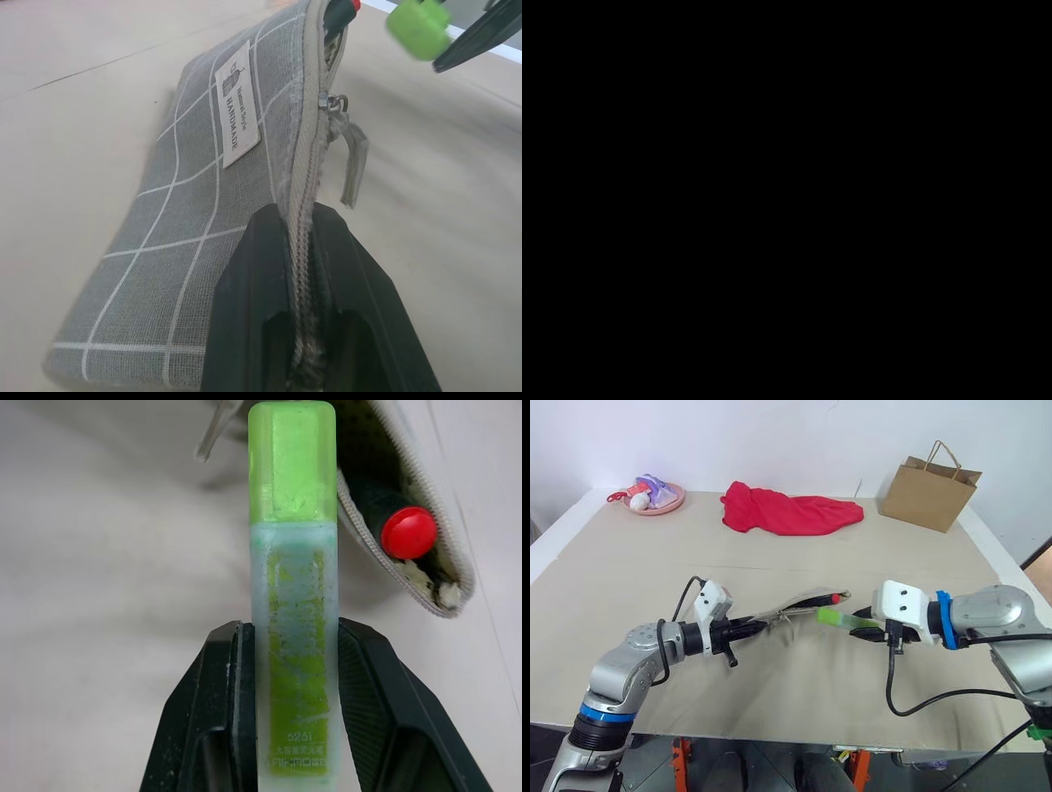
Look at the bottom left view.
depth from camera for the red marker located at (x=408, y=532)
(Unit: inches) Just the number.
5.5
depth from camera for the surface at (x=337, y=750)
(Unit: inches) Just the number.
3.6
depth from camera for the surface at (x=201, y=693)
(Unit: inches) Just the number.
2.5
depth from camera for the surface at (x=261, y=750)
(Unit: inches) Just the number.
3.5
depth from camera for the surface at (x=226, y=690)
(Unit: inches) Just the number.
2.5
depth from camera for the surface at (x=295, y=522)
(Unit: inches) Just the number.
3.5
